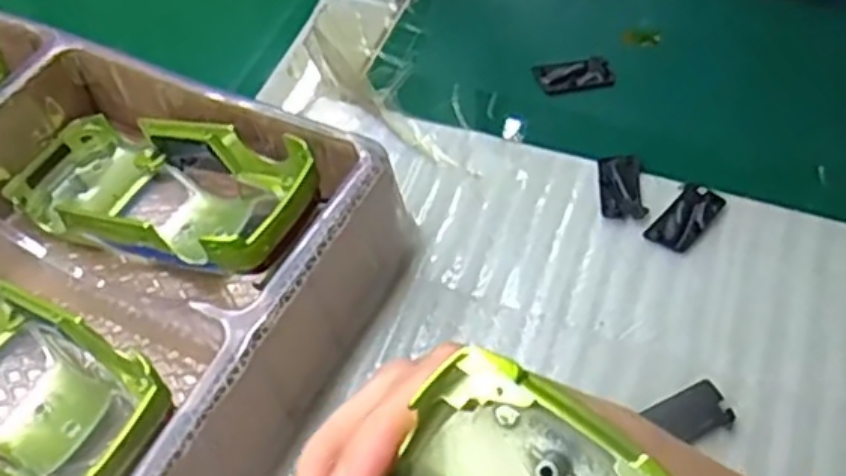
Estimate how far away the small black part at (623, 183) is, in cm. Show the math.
Edge pixels: (623, 155), (623, 219)
True span ≈ 2.5 cm
Span in pixels = 219 − 155 = 64 px
Focal length ≈ 870 px
Distance from the camera = focal length × true span ÷ span in pixels = 870 × 2.5 ÷ 64 = 34.0 cm
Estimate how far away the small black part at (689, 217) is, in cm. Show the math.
Edge pixels: (709, 189), (660, 244)
True span ≈ 2.9 cm
Span in pixels = √((709 − 660)² + (244 − 189)²) = 74 px
Distance from the camera = focal length × true span ÷ span in pixels = 870 × 2.9 ÷ 74 = 34.1 cm
